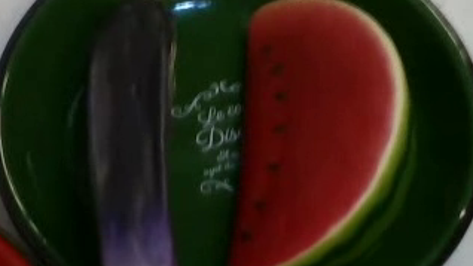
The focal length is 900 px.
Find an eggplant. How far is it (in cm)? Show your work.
Pixel: (133, 187)
Endpoints: (94, 200), (167, 197)
Size in the image = sqrt((167 - 94)^2 + (200 - 197)^2) = 73 px
True size ≈ 3.0 cm
Distance from the camera = focal length * true size / size in the image = 900 * 3.0 / 73 = 37.0 cm
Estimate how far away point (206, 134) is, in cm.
43.3
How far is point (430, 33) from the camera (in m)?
0.425
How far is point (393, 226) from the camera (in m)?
0.390
